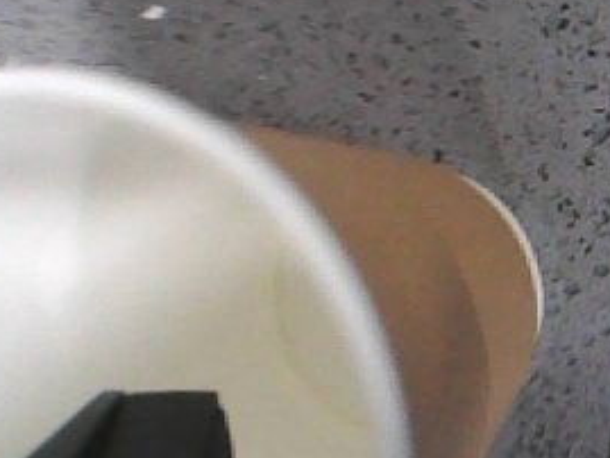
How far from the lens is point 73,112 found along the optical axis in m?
0.137

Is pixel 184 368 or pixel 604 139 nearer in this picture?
pixel 184 368

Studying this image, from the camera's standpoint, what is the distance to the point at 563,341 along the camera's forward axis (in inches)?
8.98

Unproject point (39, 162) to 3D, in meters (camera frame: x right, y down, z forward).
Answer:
(-0.034, -0.009, 0.149)

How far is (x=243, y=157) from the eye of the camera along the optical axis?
0.104m

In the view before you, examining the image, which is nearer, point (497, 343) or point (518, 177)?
point (497, 343)

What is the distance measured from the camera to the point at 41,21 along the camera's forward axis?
0.281 metres

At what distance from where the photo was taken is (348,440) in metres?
0.218

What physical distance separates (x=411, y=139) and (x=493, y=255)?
0.183 feet

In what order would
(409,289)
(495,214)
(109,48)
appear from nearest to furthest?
1. (409,289)
2. (495,214)
3. (109,48)

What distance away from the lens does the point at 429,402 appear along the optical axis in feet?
0.389

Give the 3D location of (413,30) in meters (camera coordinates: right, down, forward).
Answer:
(0.023, -0.043, 0.240)

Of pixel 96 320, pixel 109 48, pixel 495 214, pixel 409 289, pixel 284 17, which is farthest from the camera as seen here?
pixel 109 48

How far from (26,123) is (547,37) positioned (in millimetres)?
123

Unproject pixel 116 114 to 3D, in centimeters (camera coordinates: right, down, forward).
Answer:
(-2.1, -1.3, 12.8)

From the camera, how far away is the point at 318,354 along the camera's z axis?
225 millimetres

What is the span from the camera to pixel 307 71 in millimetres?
252

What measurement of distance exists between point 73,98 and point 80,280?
0.048 metres

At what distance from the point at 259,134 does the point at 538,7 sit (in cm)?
6.5

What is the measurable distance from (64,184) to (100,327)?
0.032m

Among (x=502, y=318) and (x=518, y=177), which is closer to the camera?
(x=502, y=318)

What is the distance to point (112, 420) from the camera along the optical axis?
10.5cm

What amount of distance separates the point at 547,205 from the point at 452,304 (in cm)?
9.3
